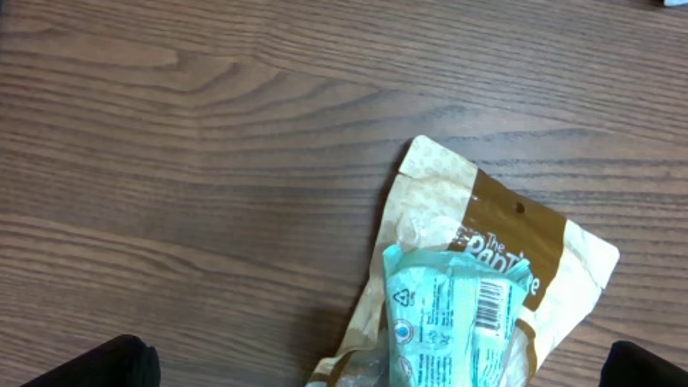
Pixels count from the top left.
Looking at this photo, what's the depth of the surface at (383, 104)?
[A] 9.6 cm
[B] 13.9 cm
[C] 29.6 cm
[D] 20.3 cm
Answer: [C]
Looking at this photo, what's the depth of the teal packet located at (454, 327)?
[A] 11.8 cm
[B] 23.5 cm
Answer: [B]
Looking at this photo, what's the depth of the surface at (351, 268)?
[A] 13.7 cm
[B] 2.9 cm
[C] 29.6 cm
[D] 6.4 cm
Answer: [C]
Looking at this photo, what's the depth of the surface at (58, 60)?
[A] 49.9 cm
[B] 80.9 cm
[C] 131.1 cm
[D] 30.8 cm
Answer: [D]
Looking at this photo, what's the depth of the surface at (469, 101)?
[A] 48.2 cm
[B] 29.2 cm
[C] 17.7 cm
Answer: [B]
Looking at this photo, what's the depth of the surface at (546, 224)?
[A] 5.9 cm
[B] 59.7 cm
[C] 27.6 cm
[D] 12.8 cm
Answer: [C]
